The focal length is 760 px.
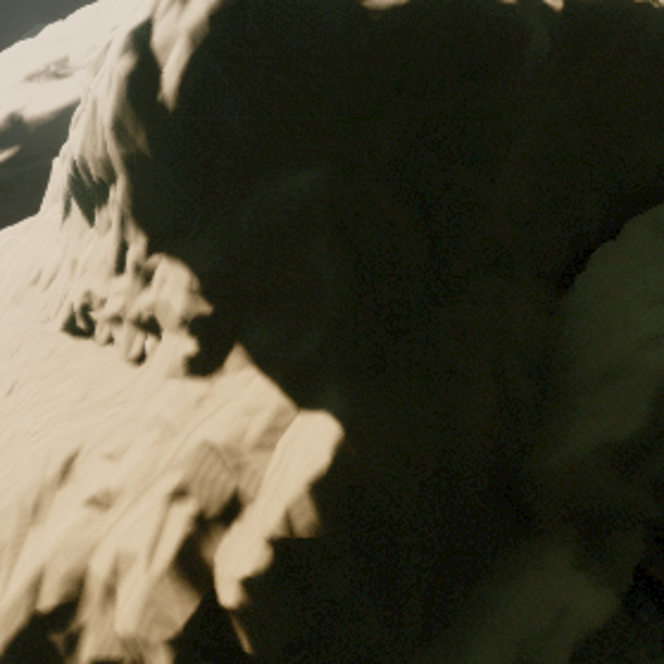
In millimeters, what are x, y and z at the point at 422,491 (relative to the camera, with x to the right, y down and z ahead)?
(1350, 2201, 11135)

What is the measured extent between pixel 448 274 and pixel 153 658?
7.74m

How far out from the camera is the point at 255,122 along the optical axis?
37.7 ft

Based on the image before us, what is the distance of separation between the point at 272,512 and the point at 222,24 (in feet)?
22.3

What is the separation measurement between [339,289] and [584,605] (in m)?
5.81

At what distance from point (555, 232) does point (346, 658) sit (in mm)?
10012

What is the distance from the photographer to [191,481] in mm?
11686

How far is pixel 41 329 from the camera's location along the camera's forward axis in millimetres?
17695

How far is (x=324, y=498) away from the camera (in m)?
10.4

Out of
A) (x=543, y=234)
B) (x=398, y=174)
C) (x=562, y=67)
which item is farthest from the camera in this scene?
(x=543, y=234)

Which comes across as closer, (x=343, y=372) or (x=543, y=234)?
(x=343, y=372)

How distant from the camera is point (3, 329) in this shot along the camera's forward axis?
20.6 meters

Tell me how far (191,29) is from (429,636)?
31.2 ft

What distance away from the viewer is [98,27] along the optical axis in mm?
54303

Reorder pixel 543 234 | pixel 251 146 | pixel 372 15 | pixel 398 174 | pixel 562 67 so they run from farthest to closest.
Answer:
pixel 543 234 > pixel 562 67 > pixel 398 174 > pixel 251 146 > pixel 372 15

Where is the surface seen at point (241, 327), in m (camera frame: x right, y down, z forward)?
(-1.33, -0.15, 12.42)

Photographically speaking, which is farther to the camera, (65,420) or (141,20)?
(65,420)

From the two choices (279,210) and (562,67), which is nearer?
(279,210)

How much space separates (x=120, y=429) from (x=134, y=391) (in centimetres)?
80

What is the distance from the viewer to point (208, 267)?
12609 mm

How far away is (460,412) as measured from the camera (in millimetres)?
12173

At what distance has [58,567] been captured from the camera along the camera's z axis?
12.0 meters

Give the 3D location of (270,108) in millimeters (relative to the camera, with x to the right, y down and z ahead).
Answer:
(-888, -3379, 11360)
